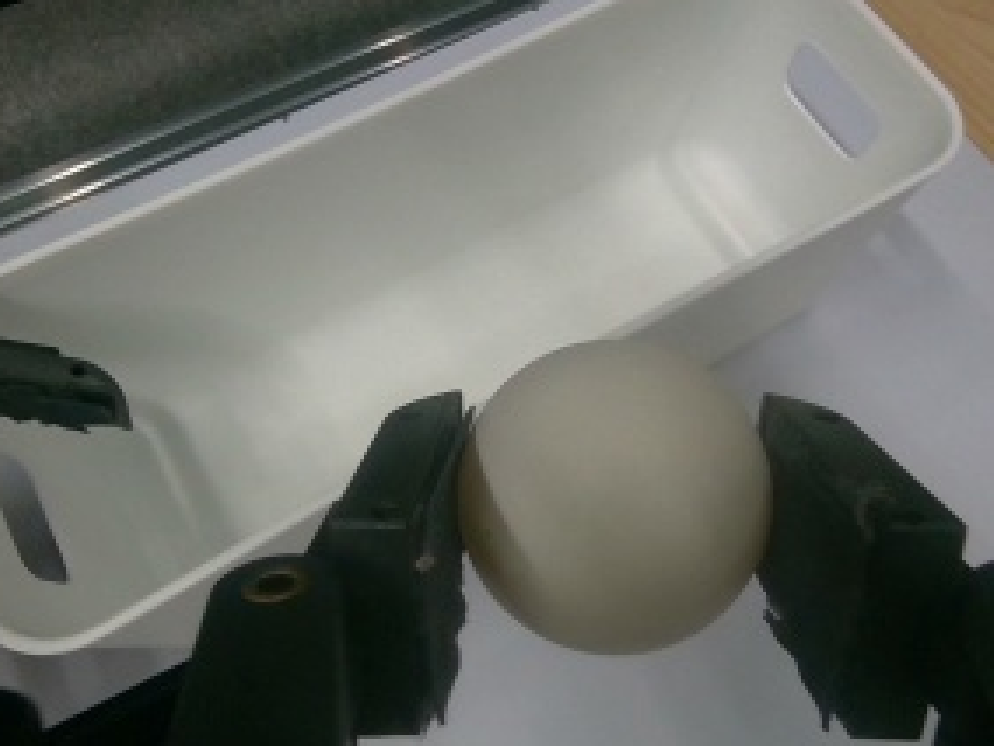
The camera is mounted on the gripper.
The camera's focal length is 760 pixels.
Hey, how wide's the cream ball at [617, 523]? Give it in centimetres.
3.8cm

